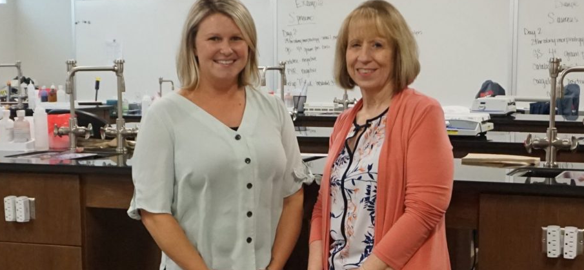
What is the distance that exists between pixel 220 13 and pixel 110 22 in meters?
5.79

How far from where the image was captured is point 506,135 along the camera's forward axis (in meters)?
3.89

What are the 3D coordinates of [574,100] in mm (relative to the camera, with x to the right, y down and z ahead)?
(1823, -220, 5080)

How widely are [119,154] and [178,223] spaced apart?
3.42ft

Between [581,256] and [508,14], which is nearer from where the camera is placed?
[581,256]

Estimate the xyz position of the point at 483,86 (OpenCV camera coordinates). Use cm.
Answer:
(136, -34, 560)

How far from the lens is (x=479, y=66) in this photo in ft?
21.0

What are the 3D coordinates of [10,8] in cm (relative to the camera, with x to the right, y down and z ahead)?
(-275, -124, 768)

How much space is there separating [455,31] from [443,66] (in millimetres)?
294

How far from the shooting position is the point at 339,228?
1.71 metres

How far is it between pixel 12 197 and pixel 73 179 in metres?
0.21

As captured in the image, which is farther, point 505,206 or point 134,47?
point 134,47

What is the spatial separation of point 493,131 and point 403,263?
2.97 meters

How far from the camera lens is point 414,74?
1.67 metres

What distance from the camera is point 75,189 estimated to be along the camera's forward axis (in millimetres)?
2409

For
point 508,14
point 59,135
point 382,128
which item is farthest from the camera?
point 508,14

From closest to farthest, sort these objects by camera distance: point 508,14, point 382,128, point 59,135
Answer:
1. point 382,128
2. point 59,135
3. point 508,14

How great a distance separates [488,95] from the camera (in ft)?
17.0

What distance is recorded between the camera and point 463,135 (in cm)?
365

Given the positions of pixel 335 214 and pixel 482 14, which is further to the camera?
pixel 482 14

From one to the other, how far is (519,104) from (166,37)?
314 cm

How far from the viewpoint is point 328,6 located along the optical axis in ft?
22.1

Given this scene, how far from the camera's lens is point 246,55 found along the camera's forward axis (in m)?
1.83
